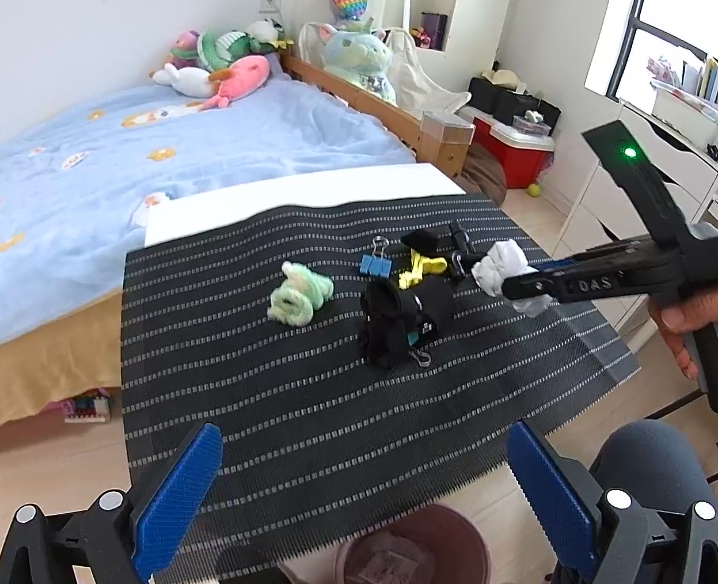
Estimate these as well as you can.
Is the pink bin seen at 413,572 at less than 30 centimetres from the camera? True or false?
false
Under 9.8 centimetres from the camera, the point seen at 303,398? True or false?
false
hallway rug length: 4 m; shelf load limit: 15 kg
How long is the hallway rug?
4 m
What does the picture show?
A bedroom where small items lie on a dark striped mat beside a bed with plush toys, with gripper jaws in the foreground and a person holding another black gripper at the right.
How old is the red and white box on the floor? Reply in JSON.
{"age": null, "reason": "can't tell from a photo"}
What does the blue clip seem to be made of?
It seems to be made of metal.
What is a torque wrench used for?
It tightens a bolt or nut to a set torque.
